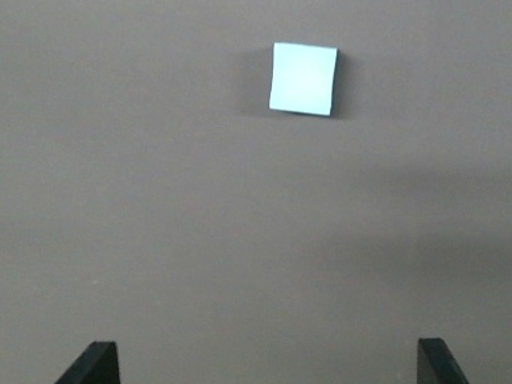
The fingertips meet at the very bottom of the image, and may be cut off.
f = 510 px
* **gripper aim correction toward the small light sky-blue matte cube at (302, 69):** 1 cm to the right, 14 cm up
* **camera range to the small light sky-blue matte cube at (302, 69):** 48 cm
